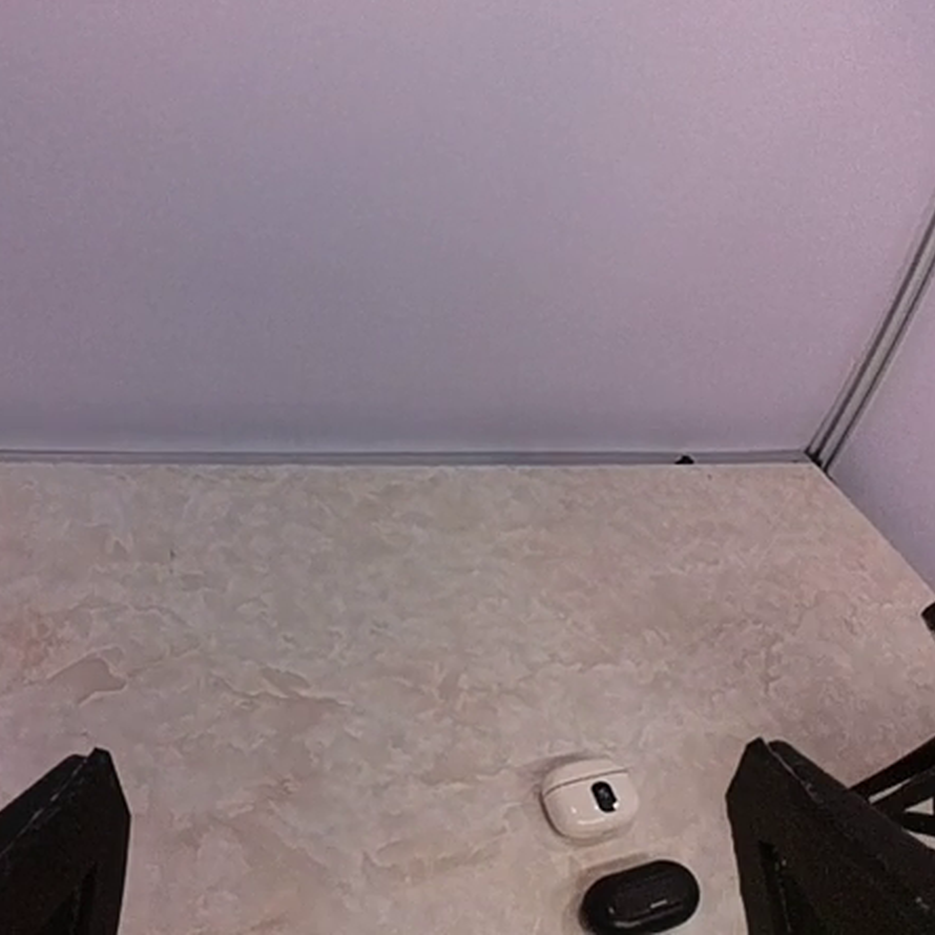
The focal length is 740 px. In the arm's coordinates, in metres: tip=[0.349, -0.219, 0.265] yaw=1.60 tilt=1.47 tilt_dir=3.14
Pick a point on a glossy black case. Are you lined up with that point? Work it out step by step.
Glossy black case: pixel (639, 898)
Spot straight below the gripper: below the image
Error right in the image ≈ 0.171 m
Error up in the image ≈ 0.081 m
Image right, in the arm's axes = (cos(yaw), sin(yaw)) = (cos(1.60), sin(1.60)) = (-0.029, 1.000)
Image up, in the arm's axes = (-sin(yaw), cos(yaw)) = (-1.000, -0.029)
Move = error right · image right + error up · image up = 0.171 · (-0.029, 1.000) + 0.081 · (-1.000, -0.029) = (-0.086, 0.169) m
New position = tip + move = (0.349, -0.219) + (-0.086, 0.169) = (0.263, -0.050) m
Length of the move = √((-0.086)² + 0.169²) = 0.190 m
Lined up (within 0.02 m)? 0.190 ≥ 0.02, so no
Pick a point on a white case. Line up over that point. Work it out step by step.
White case: pixel (589, 797)
Spot straight below the gripper: below the image
Error right in the image ≈ 0.153 m
Error up in the image ≈ 0.143 m
Image right, in the arm's axes = (cos(yaw), sin(yaw)) = (cos(1.60), sin(1.60)) = (-0.029, 1.000)
Image up, in the arm's axes = (-sin(yaw), cos(yaw)) = (-1.000, -0.029)
Move = error right · image right + error up · image up = 0.153 · (-0.029, 1.000) + 0.143 · (-1.000, -0.029) = (-0.147, 0.149) m
New position = tip + move = (0.349, -0.219) + (-0.147, 0.149) = (0.202, -0.070) m
Length of the move = √((-0.147)² + 0.149²) = 0.209 m
Lined up to begin with (within 0.02 m)? 0.209 ≥ 0.02, so no
